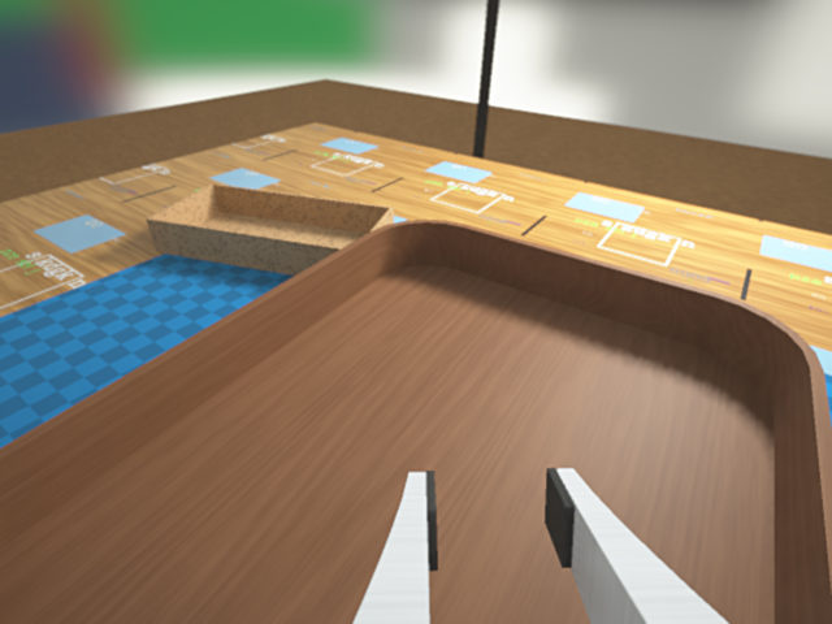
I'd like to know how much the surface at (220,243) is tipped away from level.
90°
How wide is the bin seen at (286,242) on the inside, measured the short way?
0.073 metres
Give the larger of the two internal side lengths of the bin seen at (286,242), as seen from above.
0.156 metres
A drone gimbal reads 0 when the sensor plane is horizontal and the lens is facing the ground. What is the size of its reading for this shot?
55°
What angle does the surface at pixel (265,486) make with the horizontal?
0°
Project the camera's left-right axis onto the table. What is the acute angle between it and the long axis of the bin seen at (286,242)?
16°
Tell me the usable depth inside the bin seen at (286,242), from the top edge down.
0.024 metres
